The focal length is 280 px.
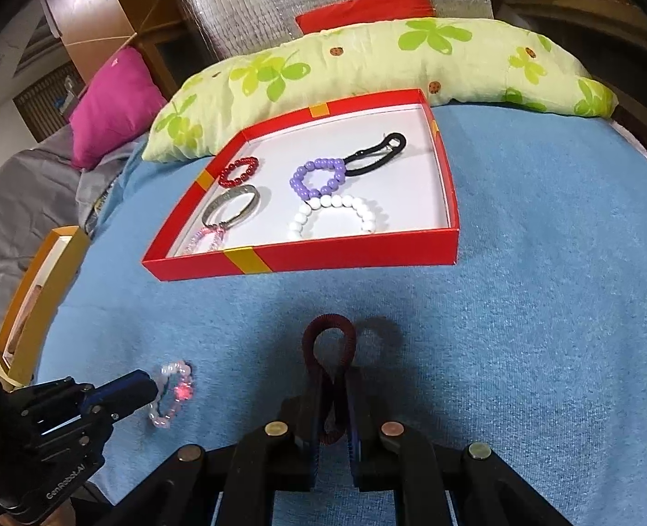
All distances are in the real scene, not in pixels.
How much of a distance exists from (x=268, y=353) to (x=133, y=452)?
145 mm

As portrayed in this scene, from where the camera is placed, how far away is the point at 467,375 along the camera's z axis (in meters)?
0.116

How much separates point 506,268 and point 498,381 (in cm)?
7.1

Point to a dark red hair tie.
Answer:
(329, 339)

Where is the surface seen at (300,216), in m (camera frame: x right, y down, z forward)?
(-0.017, -0.036, 0.217)

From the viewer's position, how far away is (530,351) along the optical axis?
110 millimetres

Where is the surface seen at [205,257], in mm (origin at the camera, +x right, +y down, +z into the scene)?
(-89, -6, 201)

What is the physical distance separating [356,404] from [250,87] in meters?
0.453

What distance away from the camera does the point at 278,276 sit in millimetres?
197

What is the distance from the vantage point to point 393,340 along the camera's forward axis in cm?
14.2

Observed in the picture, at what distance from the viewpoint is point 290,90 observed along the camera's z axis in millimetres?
355

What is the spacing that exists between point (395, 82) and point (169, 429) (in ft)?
1.407

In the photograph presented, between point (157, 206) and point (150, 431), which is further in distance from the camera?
point (157, 206)

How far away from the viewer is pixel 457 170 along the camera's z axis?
0.218m

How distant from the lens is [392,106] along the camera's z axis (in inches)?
12.65

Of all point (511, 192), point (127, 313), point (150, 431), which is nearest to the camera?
point (150, 431)

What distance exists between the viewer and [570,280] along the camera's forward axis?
4.91 inches

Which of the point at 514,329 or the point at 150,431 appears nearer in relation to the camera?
the point at 514,329
